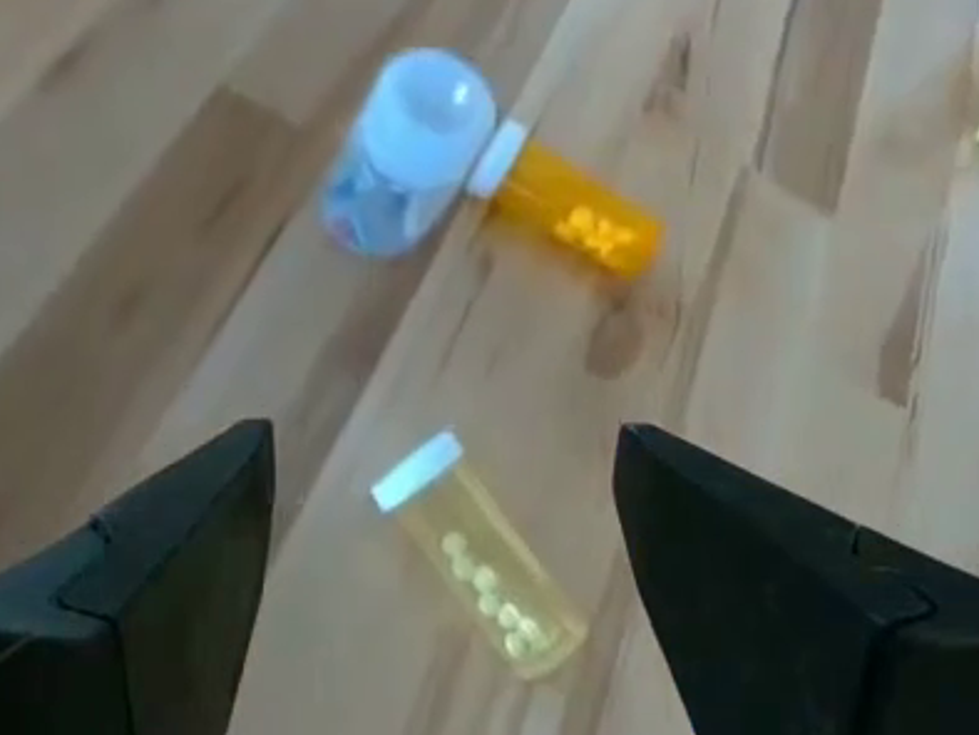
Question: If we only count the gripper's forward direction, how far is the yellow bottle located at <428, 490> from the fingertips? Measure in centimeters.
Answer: 10.1 cm from the fingertips.

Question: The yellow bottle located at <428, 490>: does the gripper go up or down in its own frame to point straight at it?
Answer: Move the gripper down.

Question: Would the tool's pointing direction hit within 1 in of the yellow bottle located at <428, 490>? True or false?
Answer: False

